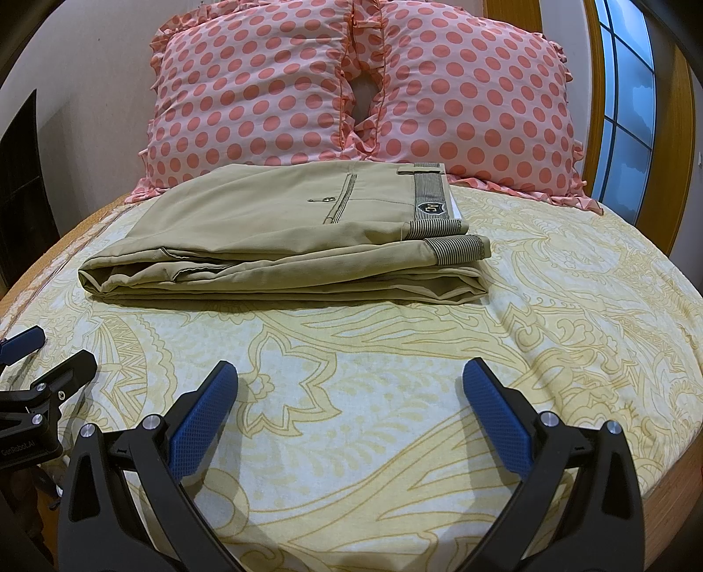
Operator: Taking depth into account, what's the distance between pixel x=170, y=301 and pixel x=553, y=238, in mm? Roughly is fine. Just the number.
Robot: 357
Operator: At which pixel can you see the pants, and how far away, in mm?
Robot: x=281, y=238, 154 mm
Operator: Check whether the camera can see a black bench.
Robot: Nope
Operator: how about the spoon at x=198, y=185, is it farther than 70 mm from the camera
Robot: Spoon not visible
